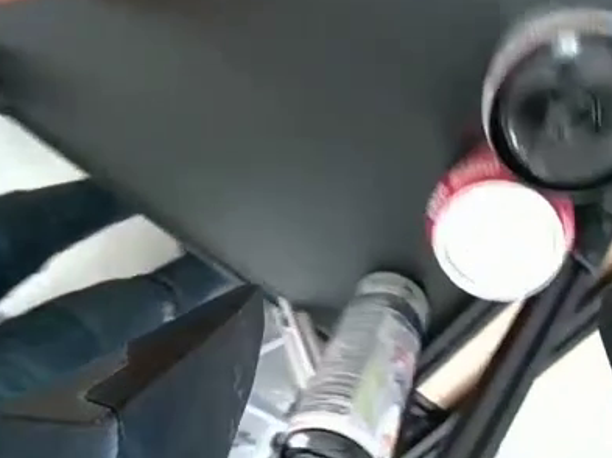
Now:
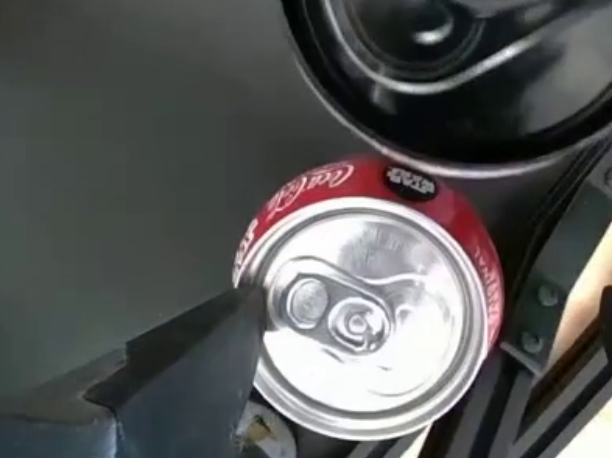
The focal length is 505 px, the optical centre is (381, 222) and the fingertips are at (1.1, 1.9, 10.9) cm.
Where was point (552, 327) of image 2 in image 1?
[604, 249]
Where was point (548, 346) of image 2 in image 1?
[601, 259]
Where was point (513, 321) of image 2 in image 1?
[579, 241]
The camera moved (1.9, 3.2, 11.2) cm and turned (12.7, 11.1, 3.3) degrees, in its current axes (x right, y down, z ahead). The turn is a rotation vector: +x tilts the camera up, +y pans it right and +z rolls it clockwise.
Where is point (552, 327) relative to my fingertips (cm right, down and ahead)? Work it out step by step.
Match in image 1: (604, 249)
Lens distortion: too large to triangulate
Depth ≈ 17.3 cm
Right of the camera = (x − centre x) × depth / focal length = (552 − 381) × 17.3 / 505 = 5.9 cm
Down from the camera = (y − centre y) × depth / focal length = (327 − 222) × 17.3 / 505 = 3.6 cm
Offset = (right, down, depth) − fingertips = (5.9, 3.6, 17.3) − (1.1, 1.9, 10.9) = (4.8, 1.7, 6.4) cm
Would closing now pinch that exact spot? no
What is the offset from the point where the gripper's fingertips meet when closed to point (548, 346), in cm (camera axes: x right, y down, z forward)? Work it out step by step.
Match in image 1: (601, 259)
Lens distortion: too large to triangulate
Depth ≈ 17.0 cm
Right of the camera = (x − centre x) × depth / focal length = (548 − 381) × 17.0 / 505 = 5.6 cm
Down from the camera = (y − centre y) × depth / focal length = (346 − 222) × 17.0 / 505 = 4.2 cm
Offset = (right, down, depth) − fingertips = (5.6, 4.2, 17.0) − (1.1, 1.9, 10.9) = (4.5, 2.3, 6.1) cm
Would closing now pinch that exact spot? no
